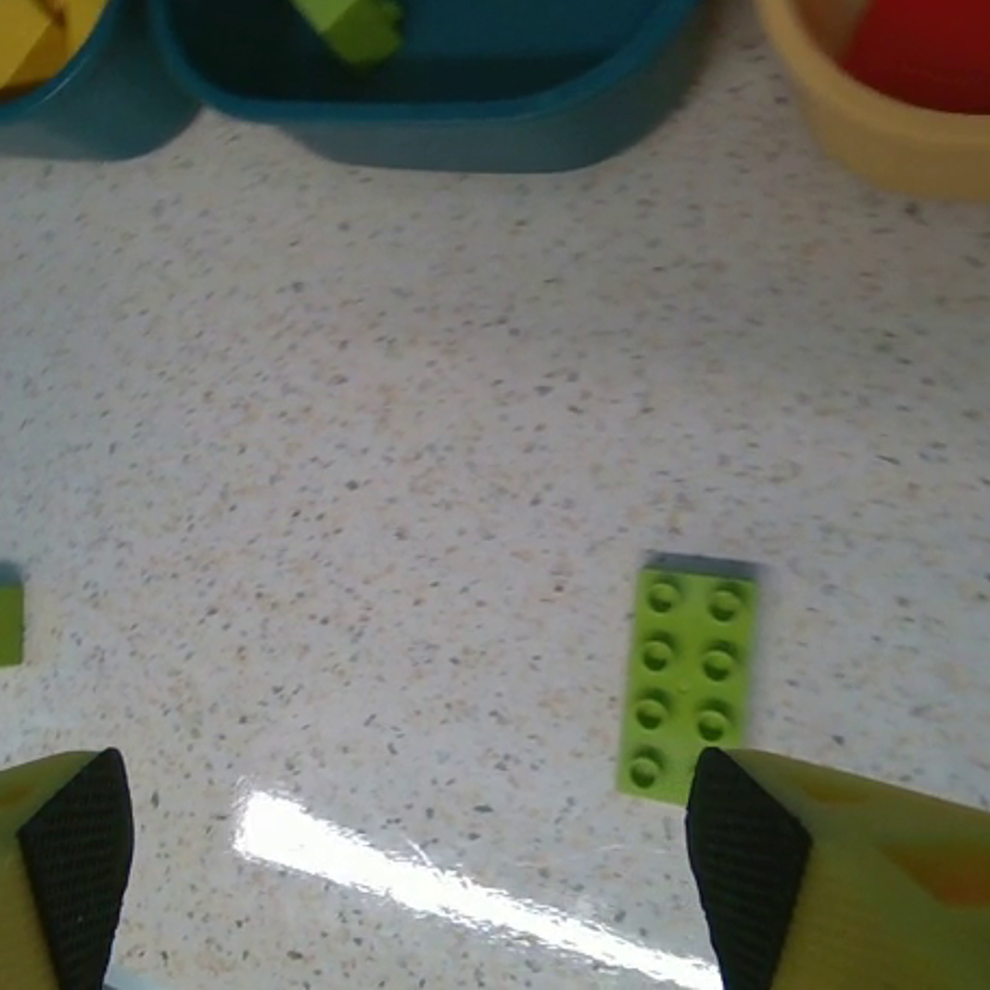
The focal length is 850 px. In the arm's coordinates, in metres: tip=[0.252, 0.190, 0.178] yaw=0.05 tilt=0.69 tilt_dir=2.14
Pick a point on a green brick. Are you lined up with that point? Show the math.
Green brick: pixel (693, 604)
Where the gripper would land if lowered vertically: (623, 662)
Gap right in the image ≈ 0.020 m
Gap up in the image ≈ 0.016 m
Image right, in the arm's axes = (cos(yaw), sin(yaw)) = (cos(0.05), sin(0.05)) = (0.999, 0.050)
Image up, in the arm's axes = (-sin(yaw), cos(yaw)) = (-0.050, 0.999)
Move = gap right * image right + gap up * image up = 0.020 * (0.999, 0.050) + 0.016 * (-0.050, 0.999) = (0.019, 0.017) m
Target = tip + move = (0.252, 0.190) + (0.019, 0.017) = (0.271, 0.207) m
Length of the move = sqrt(0.019^2 + 0.017^2) = 0.025 m
Lined up (within 0.02 m)? 0.025 >= 0.02, so no
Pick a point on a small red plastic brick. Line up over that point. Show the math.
Small red plastic brick: pixel (969, 29)
Where the gripper would land if lowered vertically: (623, 662)
Gap right in the image ≈ 0.091 m
Gap up in the image ≈ 0.151 m
Image right, in the arm's axes = (cos(yaw), sin(yaw)) = (cos(0.05), sin(0.05)) = (0.999, 0.050)
Image up, in the arm's axes = (-sin(yaw), cos(yaw)) = (-0.050, 0.999)
Move = gap right * image right + gap up * image up = 0.091 * (0.999, 0.050) + 0.151 * (-0.050, 0.999) = (0.083, 0.155) m
Target = tip + move = (0.252, 0.190) + (0.083, 0.155) = (0.335, 0.345) m
Length of the move = sqrt(0.083^2 + 0.155^2) = 0.176 m
Lined up before moving (within 0.02 m)? 0.176 >= 0.02, so no
